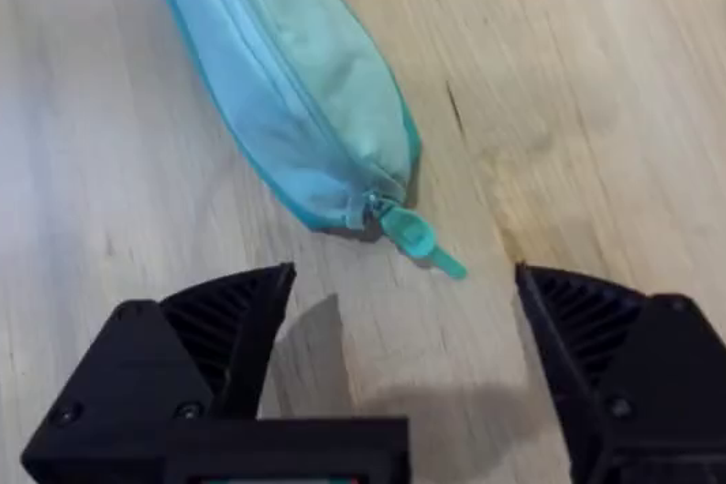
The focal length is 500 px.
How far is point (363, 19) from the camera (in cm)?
30.1
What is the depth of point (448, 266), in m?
0.265
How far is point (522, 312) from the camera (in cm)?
26.1
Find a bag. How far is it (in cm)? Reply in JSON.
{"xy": [296, 75], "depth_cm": 19.6}
